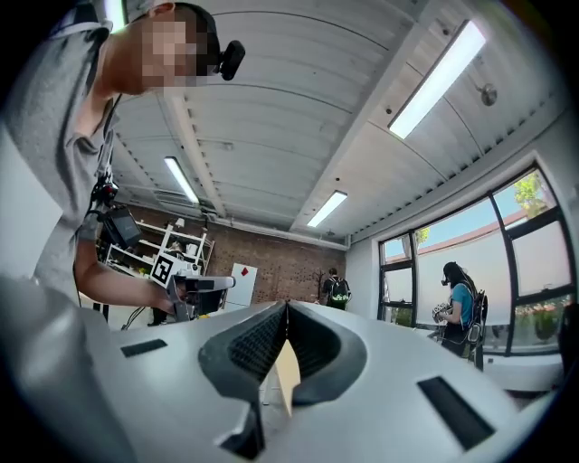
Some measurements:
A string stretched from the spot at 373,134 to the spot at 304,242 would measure 2.88 m.
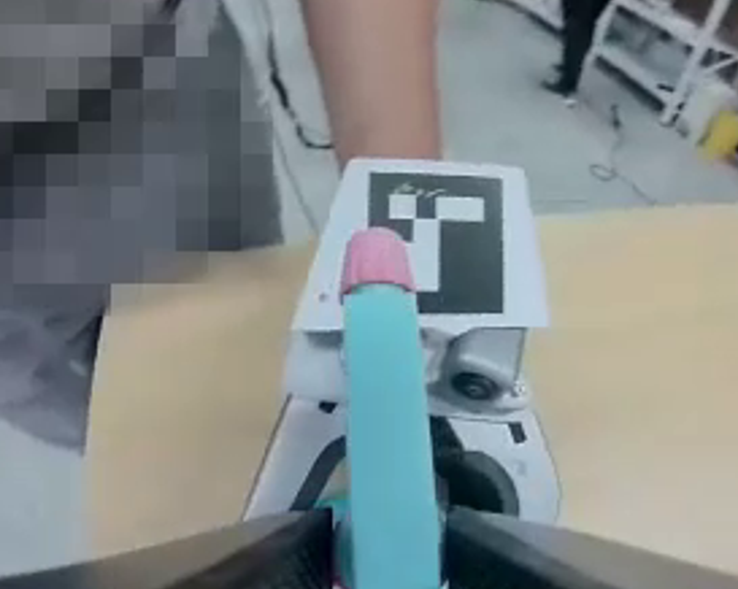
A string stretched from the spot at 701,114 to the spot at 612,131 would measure 0.63 m.
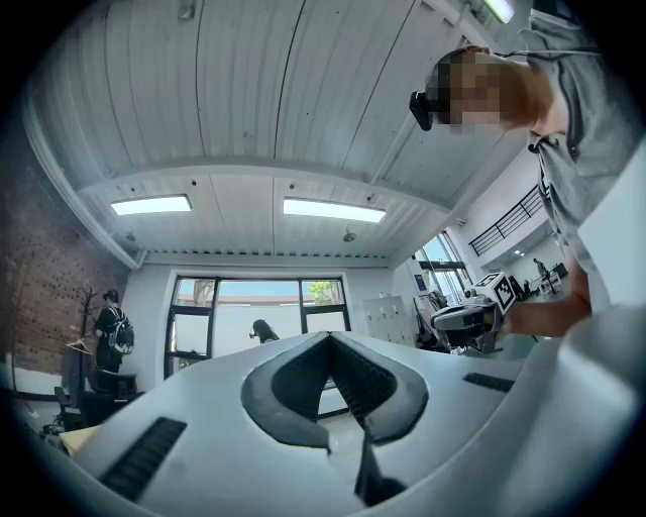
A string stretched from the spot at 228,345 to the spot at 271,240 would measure 1.94 m.
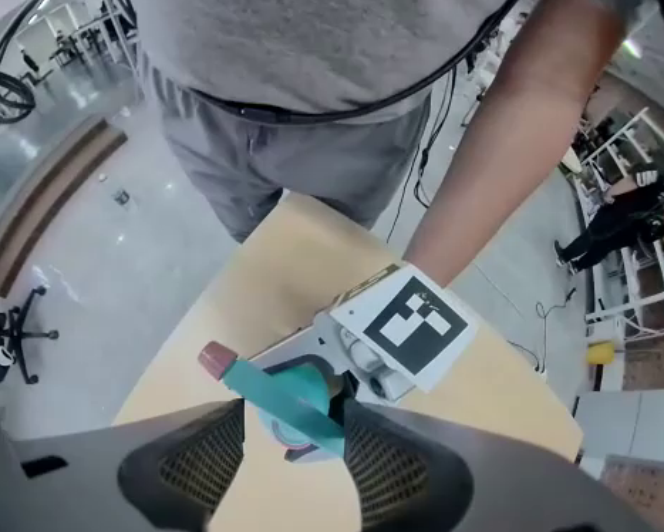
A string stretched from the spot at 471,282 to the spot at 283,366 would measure 1.87 m.
